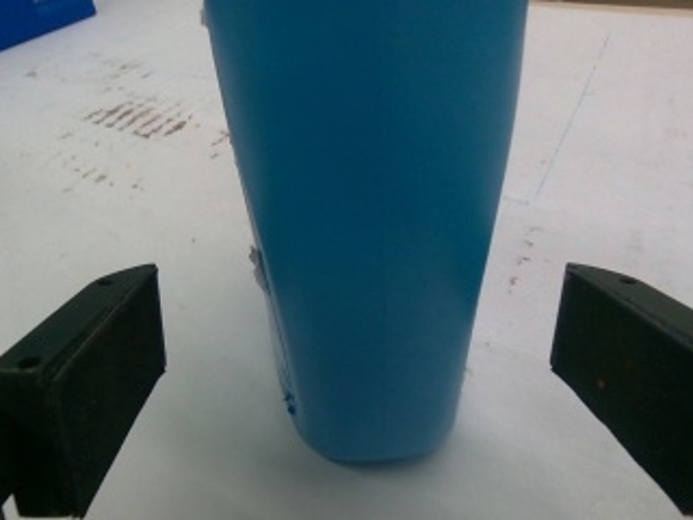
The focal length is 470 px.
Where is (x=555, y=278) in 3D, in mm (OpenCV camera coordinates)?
(70, 6, 163)

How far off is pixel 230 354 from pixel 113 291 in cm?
7.3

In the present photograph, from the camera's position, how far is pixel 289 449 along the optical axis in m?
0.123

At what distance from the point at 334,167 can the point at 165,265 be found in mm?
135

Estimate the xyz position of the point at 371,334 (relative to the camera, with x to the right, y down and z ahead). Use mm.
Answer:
(4, 13, 81)

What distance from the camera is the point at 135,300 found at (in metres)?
0.079

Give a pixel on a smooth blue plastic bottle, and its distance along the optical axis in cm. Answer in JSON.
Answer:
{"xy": [367, 217], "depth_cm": 6.6}

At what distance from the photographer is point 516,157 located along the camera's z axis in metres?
0.222

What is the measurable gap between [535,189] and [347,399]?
14.6 centimetres

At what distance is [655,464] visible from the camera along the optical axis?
2.98 inches

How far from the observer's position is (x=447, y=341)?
0.087 m

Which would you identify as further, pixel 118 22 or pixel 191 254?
pixel 118 22

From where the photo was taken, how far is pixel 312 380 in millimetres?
93

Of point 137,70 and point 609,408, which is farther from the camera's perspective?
point 137,70

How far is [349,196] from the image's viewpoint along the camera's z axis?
0.064 meters

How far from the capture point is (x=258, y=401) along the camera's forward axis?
0.134 metres

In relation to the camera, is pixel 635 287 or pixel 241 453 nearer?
pixel 635 287

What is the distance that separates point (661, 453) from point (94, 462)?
0.084m
